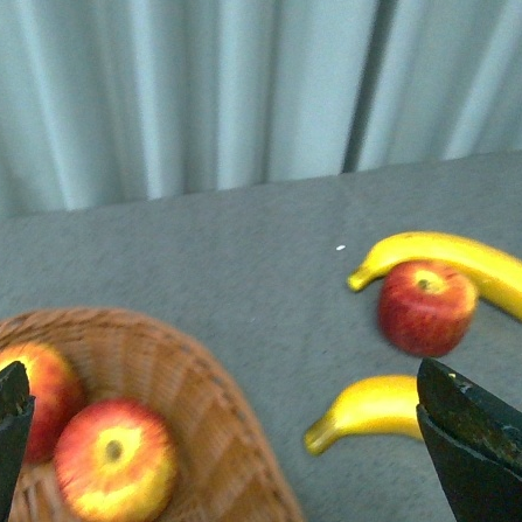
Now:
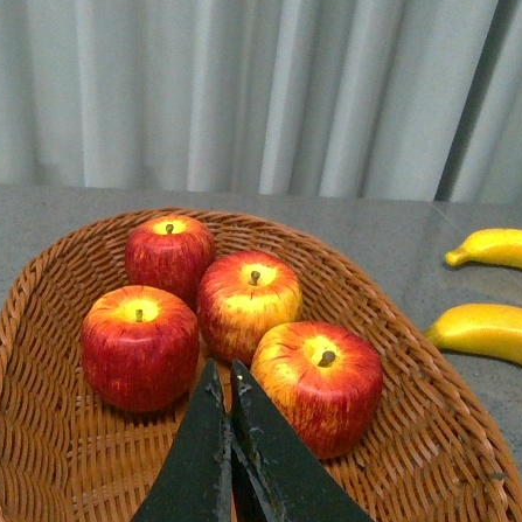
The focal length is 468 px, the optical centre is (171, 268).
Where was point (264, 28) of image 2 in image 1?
[115, 10]
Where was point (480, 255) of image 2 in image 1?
[383, 272]
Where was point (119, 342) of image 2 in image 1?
out of view
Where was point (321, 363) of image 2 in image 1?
out of view
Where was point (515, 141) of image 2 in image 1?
[421, 96]
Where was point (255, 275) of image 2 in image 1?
[113, 448]
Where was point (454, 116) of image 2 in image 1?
[353, 85]
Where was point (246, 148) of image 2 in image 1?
[127, 149]
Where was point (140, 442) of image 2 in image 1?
out of view
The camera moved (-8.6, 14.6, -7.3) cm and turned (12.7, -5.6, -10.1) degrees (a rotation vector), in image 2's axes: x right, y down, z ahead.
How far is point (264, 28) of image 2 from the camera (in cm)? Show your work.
Same point in image 1: (115, 10)
Lens distortion: small
Without the rotation = (115, 10) rotated by (-12.7, 5.6, 10.1) degrees = (197, 131)
Shift in y = 131 - 28 = 103 px
Pixels from centre = 131 - 268 = -137 px
Depth = (focal length * move down - pixels from centre * move ahead) / shift = (468 * 14.6 - (-137) * (-7.3)) / 103 = (6832.8 - 1000.1) / 103 = 5832.7 / 103 = 56.6 cm
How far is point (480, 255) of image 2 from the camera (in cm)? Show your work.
Same point in image 1: (383, 272)
Lens distortion: small
Without the rotation = (383, 272) rotated by (-12.7, 5.6, 10.1) degrees = (436, 426)
Shift in y = 426 - 255 = 171 px
Pixels from centre = 426 - 268 = 158 px
Depth = (focal length * move down - pixels from centre * move ahead) / shift = (468 * 14.6 - 158 * (-7.3)) / 171 = (6832.8 - (-1153.4)) / 171 = 7986.2 / 171 = 46.7 cm
